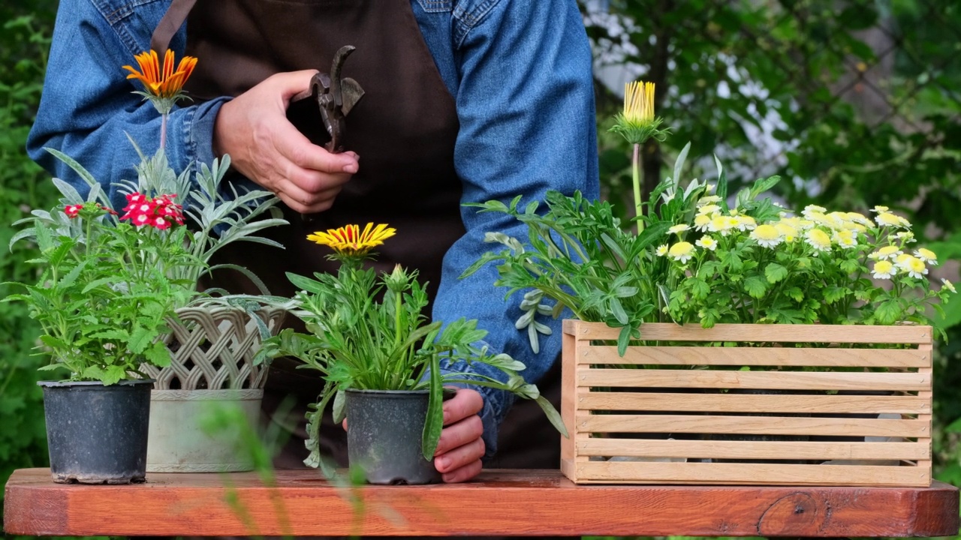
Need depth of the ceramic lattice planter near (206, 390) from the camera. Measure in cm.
144 cm
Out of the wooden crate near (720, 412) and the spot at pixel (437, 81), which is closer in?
the wooden crate near (720, 412)
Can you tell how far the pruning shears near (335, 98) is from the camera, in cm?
150 cm
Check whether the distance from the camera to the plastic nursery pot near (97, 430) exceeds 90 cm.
yep
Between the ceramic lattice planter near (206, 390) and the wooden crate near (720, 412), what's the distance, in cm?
46 cm
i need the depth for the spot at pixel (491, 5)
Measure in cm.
161 cm
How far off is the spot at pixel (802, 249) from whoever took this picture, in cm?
142 cm
